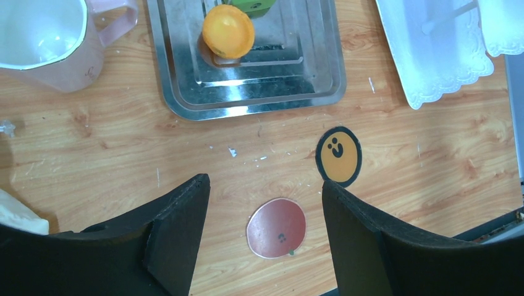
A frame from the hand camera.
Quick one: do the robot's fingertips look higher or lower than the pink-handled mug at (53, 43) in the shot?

The robot's fingertips are lower in the shot.

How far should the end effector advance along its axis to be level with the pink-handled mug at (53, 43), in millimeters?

Around 167 mm forward.

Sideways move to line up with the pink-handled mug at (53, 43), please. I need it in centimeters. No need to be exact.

Around 22 cm to the left.

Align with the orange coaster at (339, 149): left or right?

I'm going with right.

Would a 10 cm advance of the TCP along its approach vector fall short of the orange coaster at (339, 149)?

yes

